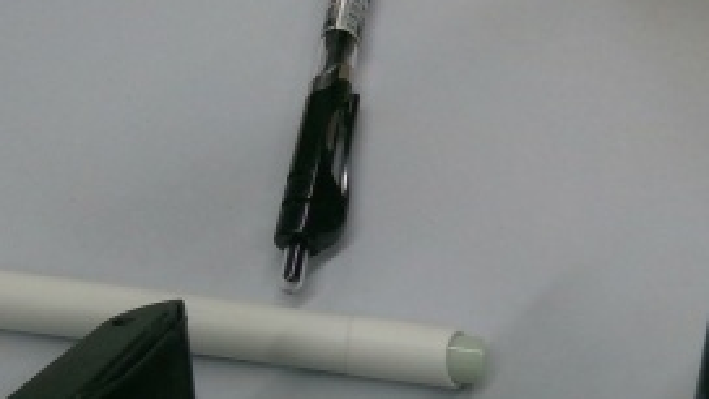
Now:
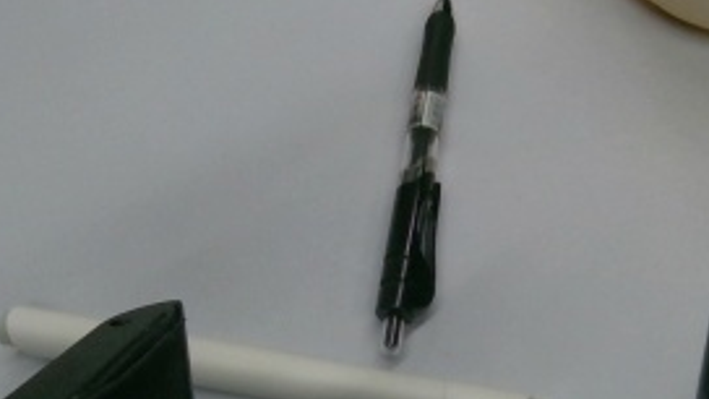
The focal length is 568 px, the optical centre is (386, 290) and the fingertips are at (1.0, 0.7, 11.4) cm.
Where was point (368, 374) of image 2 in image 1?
[263, 313]
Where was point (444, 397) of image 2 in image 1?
[348, 337]
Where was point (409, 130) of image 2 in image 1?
[323, 34]
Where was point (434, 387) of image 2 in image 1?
[337, 325]
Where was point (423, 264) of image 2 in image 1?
[333, 187]
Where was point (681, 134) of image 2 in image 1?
[646, 33]
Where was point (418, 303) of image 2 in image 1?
[325, 229]
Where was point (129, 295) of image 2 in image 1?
out of view
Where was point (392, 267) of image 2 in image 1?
[296, 186]
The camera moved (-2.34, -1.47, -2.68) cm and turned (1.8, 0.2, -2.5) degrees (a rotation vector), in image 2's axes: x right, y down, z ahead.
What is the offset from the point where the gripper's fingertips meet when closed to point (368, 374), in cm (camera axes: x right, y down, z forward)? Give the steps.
In image 1: (263, 313)
Lens distortion: small
Corrected for the turn = (263, 313) rotated by (-1.8, -0.2, 2.5) degrees = (259, 325)
Parallax in x = 259 − 368 = -109 px
Pixels from centre = 259 − 386 = -127 px
Depth = (focal length × move right − pixels from centre × move ahead) / parallax = (568 × (-2.34) − (-127) × (-2.68)) / (-109) = (-1329.12 − 340.36) / (-109) = -1669.48 / (-109) = 15.3 cm
Right of the camera = (x − centre x) × depth / focal length = (368 − 386) × 15.3 / 568 = -0.5 cm
Down from the camera = (y − centre y) × depth / focal length = (374 − 290) × 15.3 / 568 = 2.3 cm
From the fingertips = (right, down, depth) − fingertips = (-0.5, 2.3, 15.3) − (1.0, 0.7, 11.4) = (-1.5, 1.6, 3.9) cm
If I closed now, would that point be between the fingertips? no
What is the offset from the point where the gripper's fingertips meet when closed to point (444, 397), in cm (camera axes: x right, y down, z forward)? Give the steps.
In image 1: (348, 337)
Lens distortion: small
Corrected for the turn = (348, 337) rotated by (-1.8, -0.2, 2.5) degrees = (343, 353)
Parallax in x = 343 − 444 = -101 px
Pixels from centre = 343 − 386 = -43 px
Depth = (focal length × move right − pixels from centre × move ahead) / parallax = (568 × (-2.34) − (-43) × (-2.68)) / (-101) = (-1329.12 − 115.24) / (-101) = -1444.36 / (-101) = 14.3 cm
Right of the camera = (x − centre x) × depth / focal length = (444 − 386) × 14.3 / 568 = 1.5 cm
Down from the camera = (y − centre y) × depth / focal length = (397 − 290) × 14.3 / 568 = 2.7 cm
From the fingertips = (right, down, depth) − fingertips = (1.5, 2.7, 14.3) − (1.0, 0.7, 11.4) = (0.5, 2.0, 2.9) cm
If I closed now, would that point be between the fingertips? no
